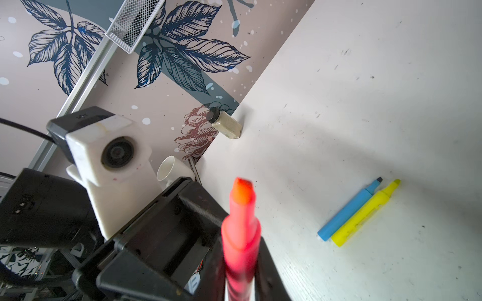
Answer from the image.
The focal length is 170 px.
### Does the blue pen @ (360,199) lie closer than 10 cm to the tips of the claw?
No

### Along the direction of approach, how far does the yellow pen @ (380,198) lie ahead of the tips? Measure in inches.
4.4 in along the approach axis.

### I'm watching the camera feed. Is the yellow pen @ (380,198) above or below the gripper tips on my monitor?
In the image, the yellow pen @ (380,198) is above the gripper tips.

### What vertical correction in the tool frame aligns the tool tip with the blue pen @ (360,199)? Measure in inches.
The up/down offset of the blue pen @ (360,199) from the tool axis, in the gripper's own frame, is 3.3 in down.

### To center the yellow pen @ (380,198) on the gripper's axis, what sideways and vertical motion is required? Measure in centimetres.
You'd move 19.2 cm to the right and 7.2 cm down.

